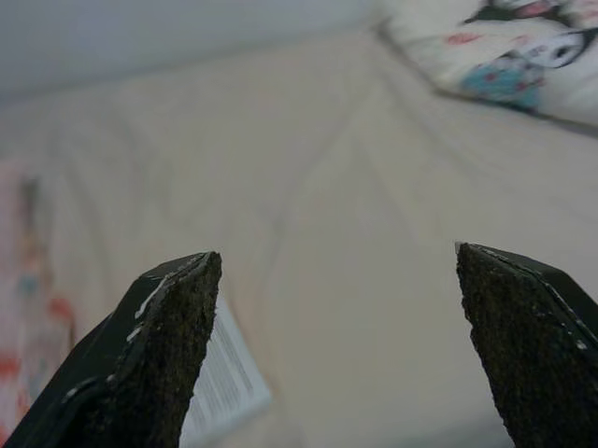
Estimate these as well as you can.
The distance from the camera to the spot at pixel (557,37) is 557 mm.
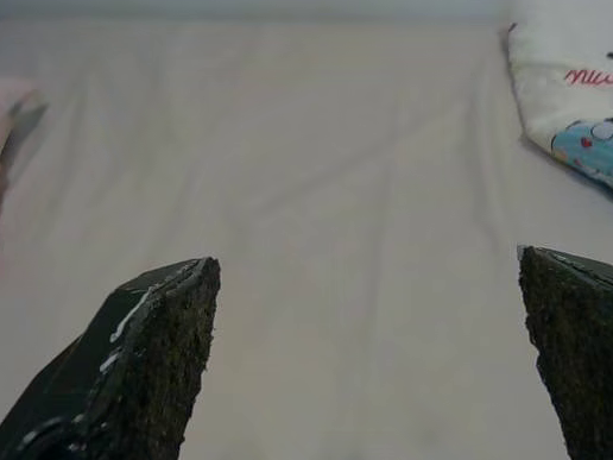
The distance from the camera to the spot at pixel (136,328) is 70 mm.
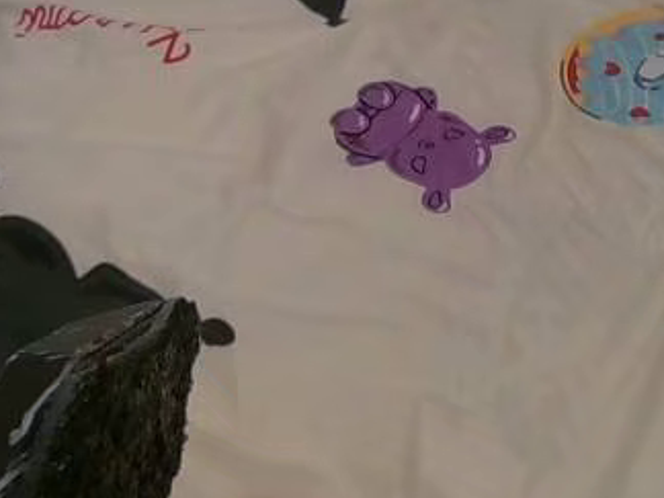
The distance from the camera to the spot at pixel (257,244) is 485 mm.
